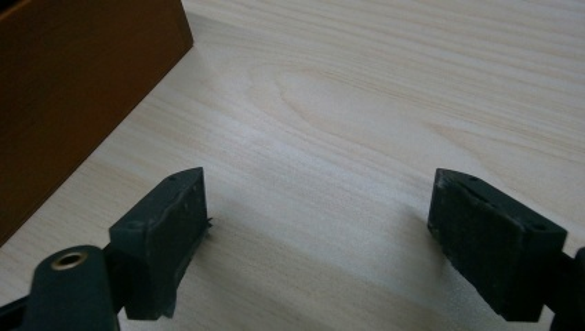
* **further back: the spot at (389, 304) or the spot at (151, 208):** The spot at (389, 304)
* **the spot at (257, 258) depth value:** 0.096 m
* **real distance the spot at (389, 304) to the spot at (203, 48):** 0.134 m
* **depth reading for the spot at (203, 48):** 0.146 m
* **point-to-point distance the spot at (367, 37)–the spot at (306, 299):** 0.124 m
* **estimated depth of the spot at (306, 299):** 0.090 m
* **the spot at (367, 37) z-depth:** 0.149 m
